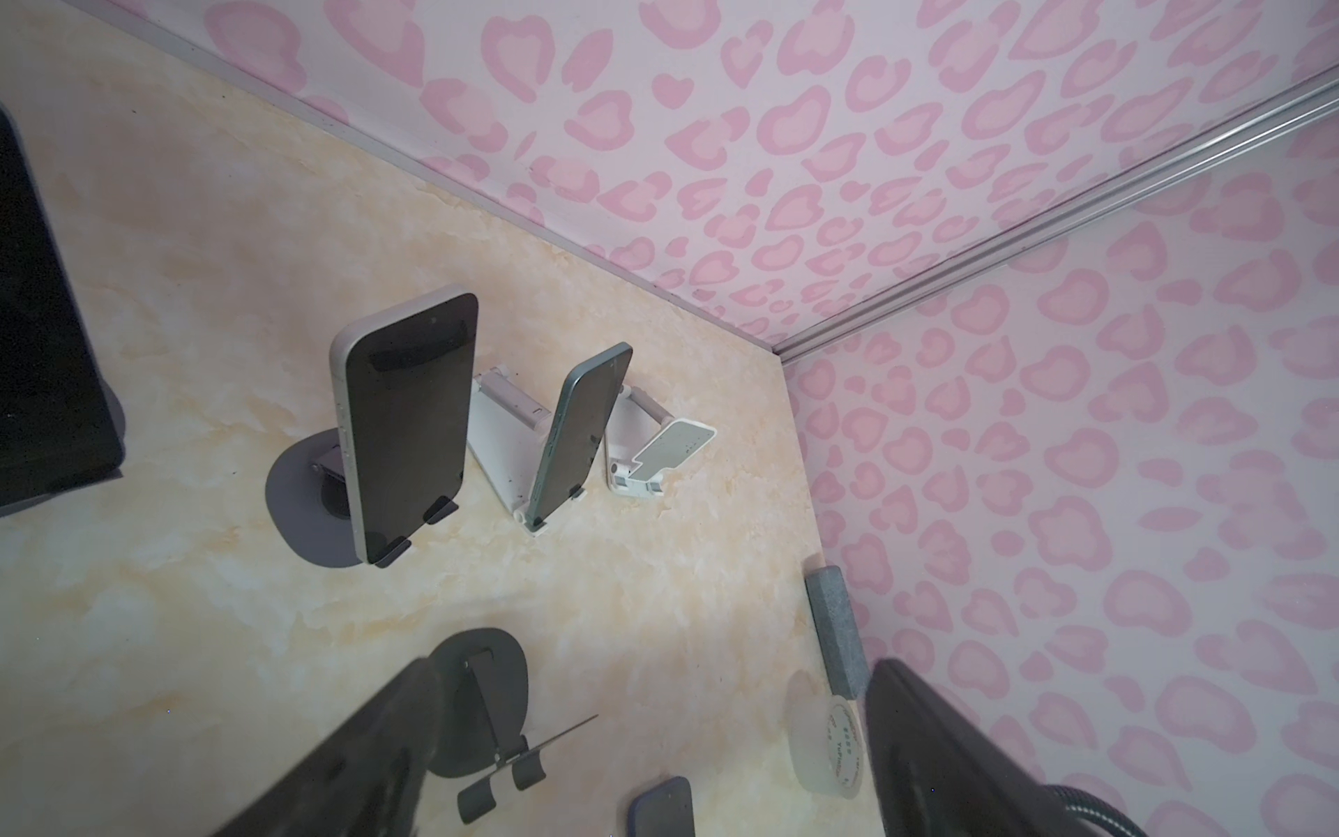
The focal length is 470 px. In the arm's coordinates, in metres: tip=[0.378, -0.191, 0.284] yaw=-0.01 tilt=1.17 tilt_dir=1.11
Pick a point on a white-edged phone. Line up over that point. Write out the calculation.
White-edged phone: at (405, 427)
Where the gripper would land: (300, 690)
Error right in the picture: about -0.018 m, ignoring height (the point only appears right of the landing spot because of the viewpoint)
Error up in the picture: about 0.102 m
Picture right, in the arm's axes = (cos(yaw), sin(yaw)) = (cos(-0.01), sin(-0.01)) = (1.000, -0.010)
Picture up, in the arm's axes = (-sin(yaw), cos(yaw)) = (0.010, 1.000)
Move = error right * picture right + error up * picture up = -0.018 * (1.000, -0.010) + 0.102 * (0.010, 1.000) = (-0.017, 0.102) m
New position = tip + move = (0.378, -0.191) + (-0.017, 0.102) = (0.361, -0.089) m
Distance to move = sqrt((-0.017)^2 + 0.102^2) = 0.103 m
Already lined up (within 0.02 m)? 0.103 >= 0.02, so no
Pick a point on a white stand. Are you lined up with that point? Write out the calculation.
White stand: at (499, 427)
Where the gripper would land: (300, 690)
Error right in the picture: about 0.084 m
Error up in the picture: about 0.184 m
Picture right, in the arm's axes = (cos(yaw), sin(yaw)) = (cos(-0.01), sin(-0.01)) = (1.000, -0.010)
Picture up, in the arm's axes = (-sin(yaw), cos(yaw)) = (0.010, 1.000)
Move = error right * picture right + error up * picture up = 0.084 * (1.000, -0.010) + 0.184 * (0.010, 1.000) = (0.086, 0.183) m
New position = tip + move = (0.378, -0.191) + (0.086, 0.183) = (0.464, -0.008) m
Distance to move = sqrt(0.086^2 + 0.183^2) = 0.202 m
Lined up (within 0.02 m)? 0.202 >= 0.02, so no
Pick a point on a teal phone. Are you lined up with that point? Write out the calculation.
Teal phone: at (579, 434)
Where the gripper would land: (300, 690)
Error right in the picture: about 0.105 m
Error up in the picture: about 0.155 m
Picture right, in the arm's axes = (cos(yaw), sin(yaw)) = (cos(-0.01), sin(-0.01)) = (1.000, -0.010)
Picture up, in the arm's axes = (-sin(yaw), cos(yaw)) = (0.010, 1.000)
Move = error right * picture right + error up * picture up = 0.105 * (1.000, -0.010) + 0.155 * (0.010, 1.000) = (0.107, 0.154) m
New position = tip + move = (0.378, -0.191) + (0.107, 0.154) = (0.485, -0.037) m
Distance to move = sqrt(0.107^2 + 0.154^2) = 0.188 m
Lined up (within 0.02 m)? 0.188 >= 0.02, so no
